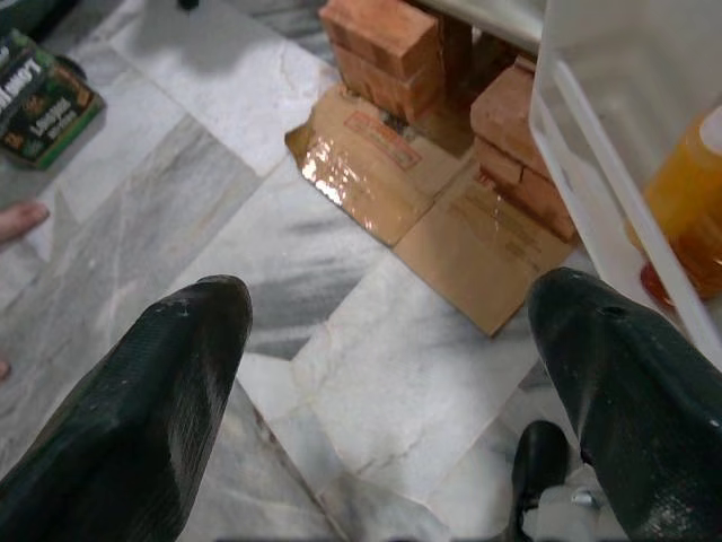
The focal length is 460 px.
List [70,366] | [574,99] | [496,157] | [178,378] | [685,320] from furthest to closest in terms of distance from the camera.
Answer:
[70,366] → [496,157] → [574,99] → [685,320] → [178,378]

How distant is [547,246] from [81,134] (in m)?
1.095

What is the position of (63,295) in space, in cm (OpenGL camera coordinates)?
(-64.2, -5.1, -97.7)

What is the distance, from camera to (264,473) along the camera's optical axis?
738 mm

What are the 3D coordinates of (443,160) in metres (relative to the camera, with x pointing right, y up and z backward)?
(0.146, 0.200, -0.833)

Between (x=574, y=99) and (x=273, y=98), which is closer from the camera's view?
(x=574, y=99)

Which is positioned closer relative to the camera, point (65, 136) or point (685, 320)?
point (685, 320)

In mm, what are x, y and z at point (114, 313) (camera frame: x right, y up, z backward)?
(-506, -86, -928)

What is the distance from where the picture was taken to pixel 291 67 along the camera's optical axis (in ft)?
3.299

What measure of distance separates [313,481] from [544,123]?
59.9 centimetres

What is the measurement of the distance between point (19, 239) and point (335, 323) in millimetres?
816

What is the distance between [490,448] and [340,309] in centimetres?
32.2

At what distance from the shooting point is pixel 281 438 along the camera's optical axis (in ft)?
2.454

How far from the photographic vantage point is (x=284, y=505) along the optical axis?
713mm

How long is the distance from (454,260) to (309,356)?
0.293 metres

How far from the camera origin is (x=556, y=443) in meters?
0.638

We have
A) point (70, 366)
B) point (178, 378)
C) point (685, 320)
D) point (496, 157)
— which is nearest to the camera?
point (178, 378)

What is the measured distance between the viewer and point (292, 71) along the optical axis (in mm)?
1001

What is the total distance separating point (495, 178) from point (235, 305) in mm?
730

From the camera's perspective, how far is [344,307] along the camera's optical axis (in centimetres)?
79.4

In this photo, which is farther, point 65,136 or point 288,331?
point 65,136

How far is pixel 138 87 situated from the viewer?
1110mm

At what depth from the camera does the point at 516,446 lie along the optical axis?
25.71 inches
